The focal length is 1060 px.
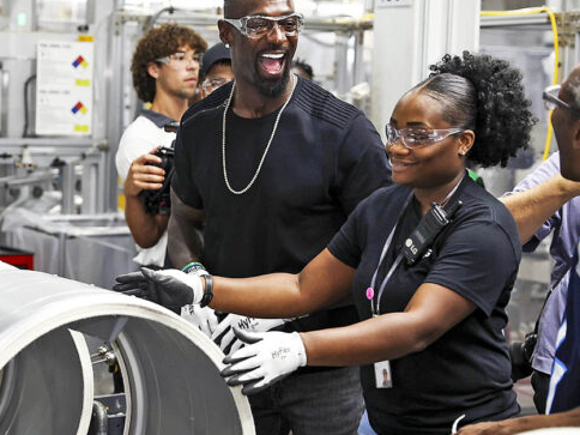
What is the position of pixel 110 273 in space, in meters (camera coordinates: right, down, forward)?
(-0.79, 0.25, 4.73)

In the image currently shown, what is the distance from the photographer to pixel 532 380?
8.41 ft

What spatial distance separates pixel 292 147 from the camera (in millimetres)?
2408

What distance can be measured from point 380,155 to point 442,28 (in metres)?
1.08

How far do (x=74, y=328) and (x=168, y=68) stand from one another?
2550mm

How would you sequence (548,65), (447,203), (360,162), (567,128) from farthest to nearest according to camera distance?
(548,65) → (360,162) → (447,203) → (567,128)

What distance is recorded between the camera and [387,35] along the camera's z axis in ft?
11.3

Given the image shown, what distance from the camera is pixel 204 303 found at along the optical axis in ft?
7.12

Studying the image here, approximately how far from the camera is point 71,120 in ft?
18.5

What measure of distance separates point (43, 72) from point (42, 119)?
0.25m

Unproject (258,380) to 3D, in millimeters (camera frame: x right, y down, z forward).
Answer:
(-50, 257, 1683)

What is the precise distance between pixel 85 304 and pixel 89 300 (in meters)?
0.01

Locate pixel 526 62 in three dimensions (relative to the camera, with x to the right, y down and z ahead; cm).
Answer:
(102, -67, 453)

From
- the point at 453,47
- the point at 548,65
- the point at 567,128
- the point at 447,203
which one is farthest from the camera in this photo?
the point at 548,65

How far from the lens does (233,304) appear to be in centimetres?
221

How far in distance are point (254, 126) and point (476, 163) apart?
0.61m

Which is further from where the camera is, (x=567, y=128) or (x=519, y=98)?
(x=519, y=98)

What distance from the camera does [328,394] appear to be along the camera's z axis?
238cm

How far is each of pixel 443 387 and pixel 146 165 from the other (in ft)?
5.56

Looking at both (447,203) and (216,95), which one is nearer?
(447,203)

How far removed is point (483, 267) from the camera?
6.04 feet

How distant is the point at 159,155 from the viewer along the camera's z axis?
11.2 ft

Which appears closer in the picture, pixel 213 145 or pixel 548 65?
pixel 213 145
